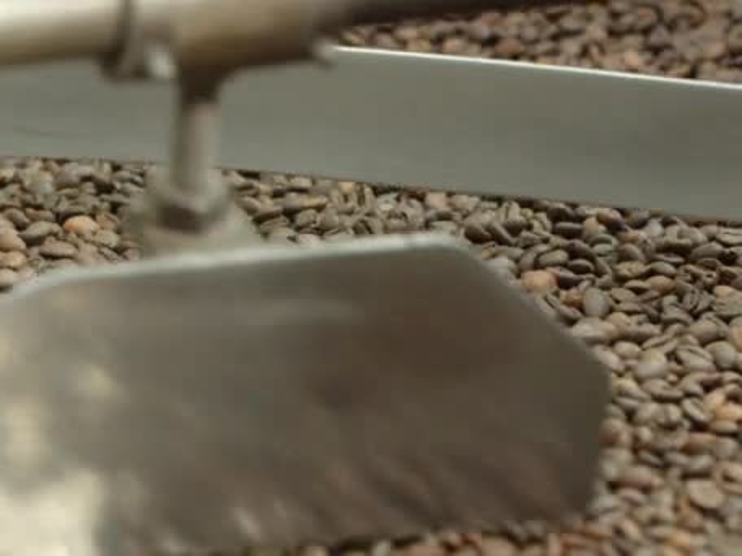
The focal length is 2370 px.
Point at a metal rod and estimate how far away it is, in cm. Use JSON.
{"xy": [197, 140], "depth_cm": 63.8}
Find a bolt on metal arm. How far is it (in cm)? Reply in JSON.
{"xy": [191, 184], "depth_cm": 64.2}
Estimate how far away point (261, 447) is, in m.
0.69
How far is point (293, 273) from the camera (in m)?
0.64
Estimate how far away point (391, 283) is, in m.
0.66
